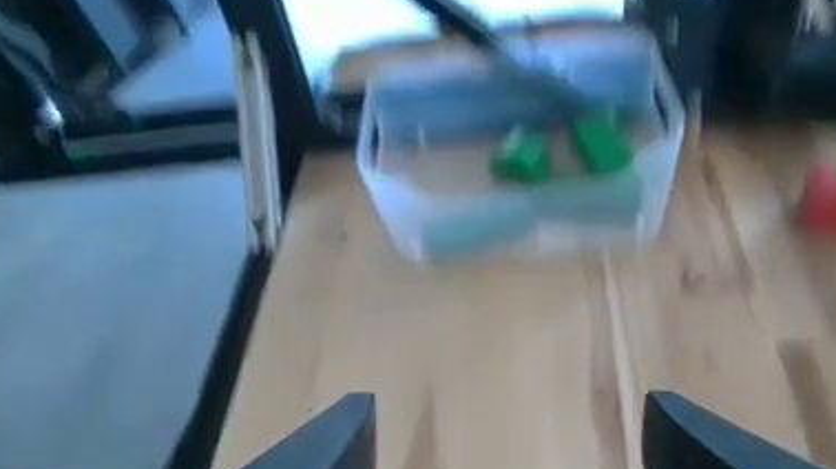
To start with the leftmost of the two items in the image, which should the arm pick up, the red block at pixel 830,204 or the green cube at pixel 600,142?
the green cube

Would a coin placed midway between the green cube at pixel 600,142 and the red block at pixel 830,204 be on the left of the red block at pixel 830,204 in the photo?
yes

